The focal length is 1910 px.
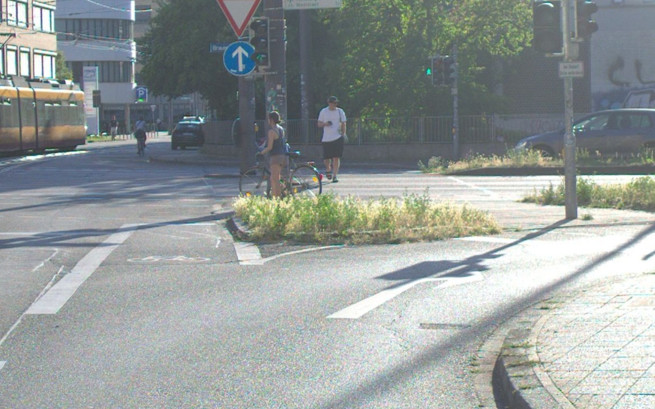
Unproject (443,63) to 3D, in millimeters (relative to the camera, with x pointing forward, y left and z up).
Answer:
(57471, -3474, 4234)

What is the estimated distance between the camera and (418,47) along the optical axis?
60.6m

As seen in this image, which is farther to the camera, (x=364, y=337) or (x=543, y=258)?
(x=543, y=258)

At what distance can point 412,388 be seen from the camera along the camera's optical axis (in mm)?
11071

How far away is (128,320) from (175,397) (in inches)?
157

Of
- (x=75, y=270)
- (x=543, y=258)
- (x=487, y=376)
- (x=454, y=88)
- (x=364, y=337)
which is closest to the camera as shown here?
(x=487, y=376)

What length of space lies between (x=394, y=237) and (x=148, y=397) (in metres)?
12.8

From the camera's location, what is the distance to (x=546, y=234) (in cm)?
2432

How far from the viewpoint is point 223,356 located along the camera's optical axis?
40.8 ft

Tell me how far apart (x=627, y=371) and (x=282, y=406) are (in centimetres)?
200

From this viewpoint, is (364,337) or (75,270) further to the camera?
(75,270)

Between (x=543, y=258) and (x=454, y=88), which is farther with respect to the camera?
(x=454, y=88)

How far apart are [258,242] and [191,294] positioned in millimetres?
6510

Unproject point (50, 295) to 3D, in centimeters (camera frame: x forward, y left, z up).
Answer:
(1657, 241, -78)

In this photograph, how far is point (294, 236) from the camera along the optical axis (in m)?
23.3

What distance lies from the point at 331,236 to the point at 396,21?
3883 centimetres

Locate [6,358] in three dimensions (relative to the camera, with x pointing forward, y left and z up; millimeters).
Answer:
(12392, 2082, -993)

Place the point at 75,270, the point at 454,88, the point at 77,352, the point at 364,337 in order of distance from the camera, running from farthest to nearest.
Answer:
the point at 454,88, the point at 75,270, the point at 364,337, the point at 77,352

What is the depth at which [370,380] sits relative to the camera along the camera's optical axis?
37.5 feet

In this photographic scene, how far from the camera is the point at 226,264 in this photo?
2022 centimetres

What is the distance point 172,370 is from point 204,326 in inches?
93.9

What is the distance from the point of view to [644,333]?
12.8 meters

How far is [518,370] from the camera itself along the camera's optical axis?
11.1m
